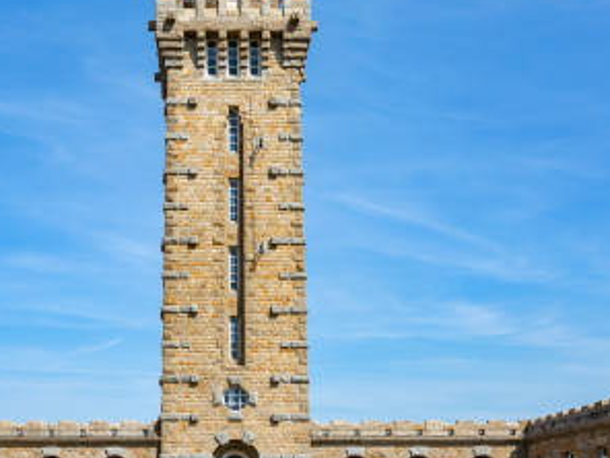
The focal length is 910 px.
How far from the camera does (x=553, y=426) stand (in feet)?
120

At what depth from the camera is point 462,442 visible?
40053 millimetres

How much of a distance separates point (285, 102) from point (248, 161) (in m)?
3.08

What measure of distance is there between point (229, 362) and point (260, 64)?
41.2 feet

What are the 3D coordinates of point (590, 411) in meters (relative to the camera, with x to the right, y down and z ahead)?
(9.76, 6.26, 33.40)

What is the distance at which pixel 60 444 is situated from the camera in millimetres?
37679

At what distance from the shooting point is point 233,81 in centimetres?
3859

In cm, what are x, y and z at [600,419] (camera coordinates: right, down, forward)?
(964, 623, 3187)

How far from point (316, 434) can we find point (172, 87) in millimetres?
15753

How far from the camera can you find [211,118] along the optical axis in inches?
1503

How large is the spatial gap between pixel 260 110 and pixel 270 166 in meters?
2.48

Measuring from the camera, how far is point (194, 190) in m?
37.5

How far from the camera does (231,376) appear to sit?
3652 centimetres

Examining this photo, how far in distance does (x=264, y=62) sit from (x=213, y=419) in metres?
14.9

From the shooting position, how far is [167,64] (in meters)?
38.2

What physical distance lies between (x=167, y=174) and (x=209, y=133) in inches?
97.1

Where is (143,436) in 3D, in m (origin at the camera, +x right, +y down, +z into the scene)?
(-6.63, 8.44, 37.17)

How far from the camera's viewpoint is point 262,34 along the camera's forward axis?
38.3 m
